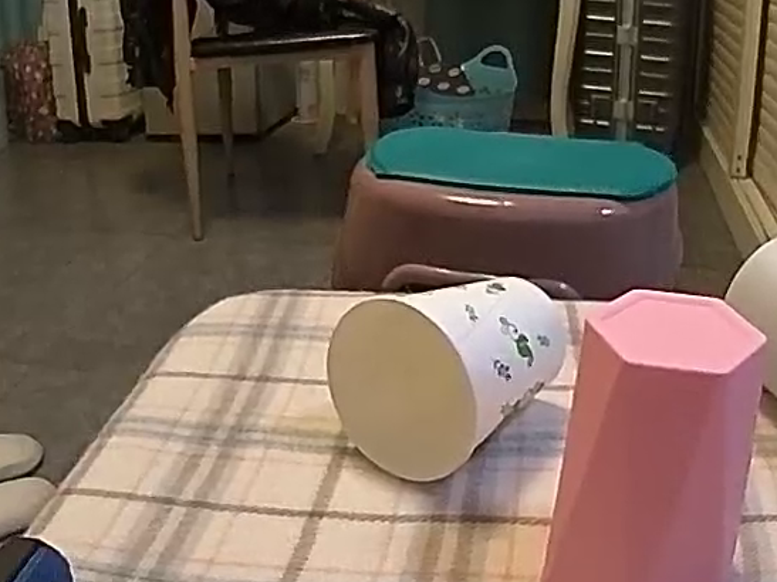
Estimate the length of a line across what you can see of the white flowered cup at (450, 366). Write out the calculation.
True span: about 6.4 cm
Opposite edges: (440, 289), (464, 463)
Span in pixels = sqrt((464 - 440)^2 + (463 - 289)^2) = 176 px
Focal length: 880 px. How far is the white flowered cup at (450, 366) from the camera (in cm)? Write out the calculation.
Distance from the camera = focal length * true span / span in pixels = 880 * 6.4 / 176 = 32.0 cm
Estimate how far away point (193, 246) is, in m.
1.931
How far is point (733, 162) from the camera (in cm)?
203.1
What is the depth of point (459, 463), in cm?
31.5
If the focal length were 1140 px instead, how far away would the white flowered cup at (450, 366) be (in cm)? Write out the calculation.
Distance from the camera = focal length * true span / span in pixels = 1140 * 6.4 / 176 = 41.5 cm
